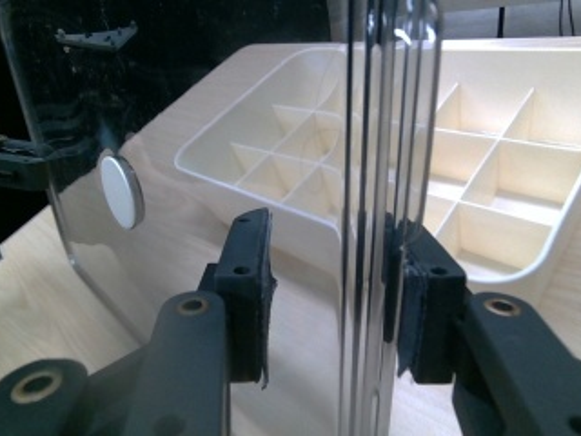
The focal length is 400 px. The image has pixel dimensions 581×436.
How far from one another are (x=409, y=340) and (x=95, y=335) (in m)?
0.337

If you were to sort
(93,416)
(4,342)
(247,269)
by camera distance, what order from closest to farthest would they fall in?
(93,416) < (247,269) < (4,342)

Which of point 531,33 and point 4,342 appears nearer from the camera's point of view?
point 4,342

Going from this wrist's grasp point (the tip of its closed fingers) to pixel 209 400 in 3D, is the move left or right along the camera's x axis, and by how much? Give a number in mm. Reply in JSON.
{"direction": "left", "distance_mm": 18}

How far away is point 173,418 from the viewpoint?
47mm

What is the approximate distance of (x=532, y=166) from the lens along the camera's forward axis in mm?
264

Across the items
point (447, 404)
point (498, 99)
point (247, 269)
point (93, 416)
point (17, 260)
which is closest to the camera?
point (93, 416)

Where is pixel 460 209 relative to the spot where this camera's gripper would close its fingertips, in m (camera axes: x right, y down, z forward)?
(0.097, -0.011, 0.132)

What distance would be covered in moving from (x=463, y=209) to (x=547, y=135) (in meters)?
0.128

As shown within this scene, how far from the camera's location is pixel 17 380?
5.4cm

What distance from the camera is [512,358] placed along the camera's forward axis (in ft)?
0.188

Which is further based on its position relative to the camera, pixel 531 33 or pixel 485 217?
pixel 531 33

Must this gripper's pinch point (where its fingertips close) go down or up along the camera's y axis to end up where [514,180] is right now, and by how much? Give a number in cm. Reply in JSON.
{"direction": "up", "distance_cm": 3.3}

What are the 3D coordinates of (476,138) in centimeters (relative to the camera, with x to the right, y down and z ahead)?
(13.1, -5.6, 27.8)

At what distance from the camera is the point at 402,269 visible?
0.080 metres

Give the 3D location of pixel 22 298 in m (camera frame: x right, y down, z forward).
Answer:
(-0.290, 0.088, 0.423)

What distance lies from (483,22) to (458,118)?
161.2cm

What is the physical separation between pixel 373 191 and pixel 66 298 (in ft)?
1.343

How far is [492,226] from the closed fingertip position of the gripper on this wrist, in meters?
0.170

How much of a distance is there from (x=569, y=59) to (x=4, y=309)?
0.561 metres

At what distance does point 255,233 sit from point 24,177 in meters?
0.257

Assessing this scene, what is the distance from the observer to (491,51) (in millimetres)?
295

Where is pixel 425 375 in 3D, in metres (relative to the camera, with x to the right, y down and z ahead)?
(0.027, 0.031, 0.079)

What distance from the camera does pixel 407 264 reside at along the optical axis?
8.0cm

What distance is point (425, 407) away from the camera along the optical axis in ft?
0.706

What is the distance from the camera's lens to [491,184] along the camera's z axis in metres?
0.280

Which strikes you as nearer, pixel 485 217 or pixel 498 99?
pixel 485 217
